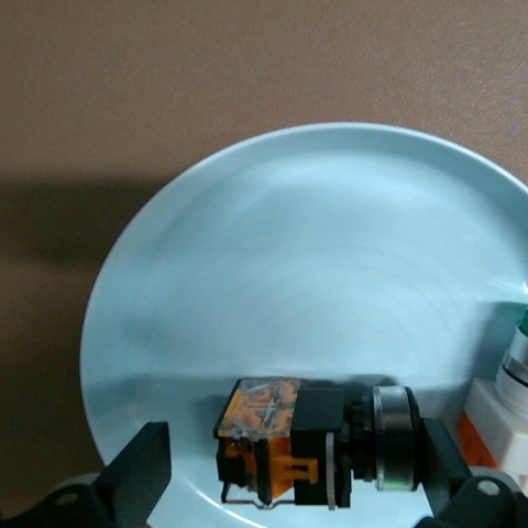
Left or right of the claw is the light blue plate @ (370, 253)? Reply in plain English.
Pretty sure it's right.
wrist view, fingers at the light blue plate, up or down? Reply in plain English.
Go up.
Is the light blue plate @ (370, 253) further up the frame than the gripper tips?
Yes.
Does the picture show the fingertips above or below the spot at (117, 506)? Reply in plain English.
In the picture, the fingertips are above the spot at (117, 506).
